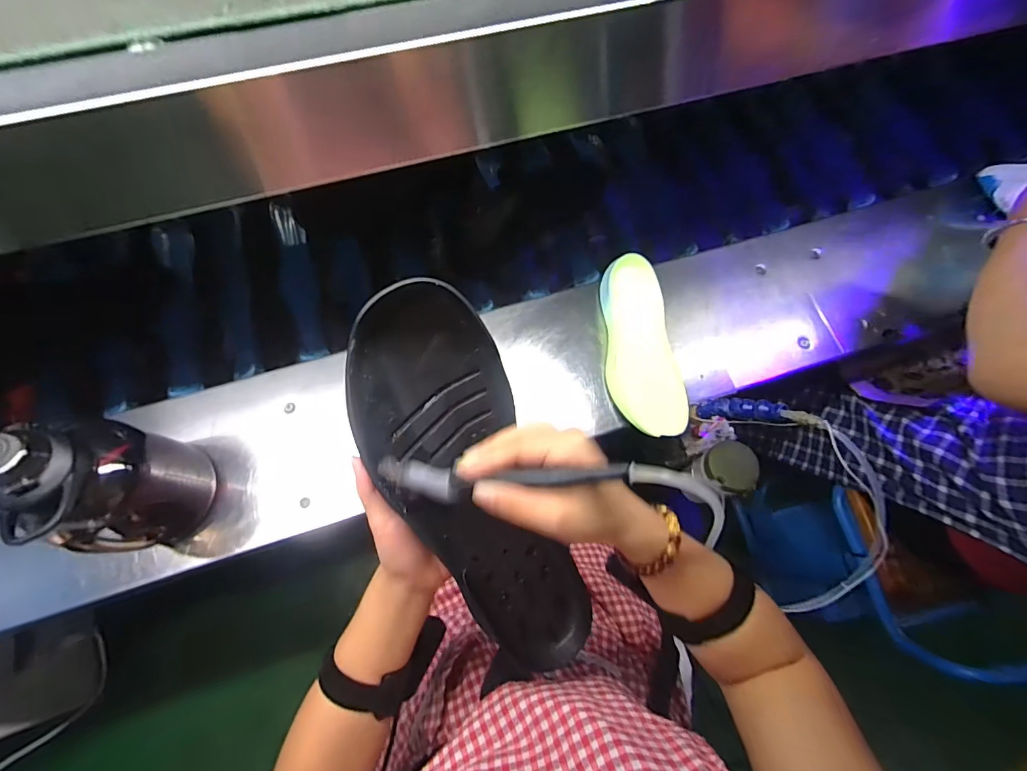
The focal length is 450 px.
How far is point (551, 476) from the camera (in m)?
0.284
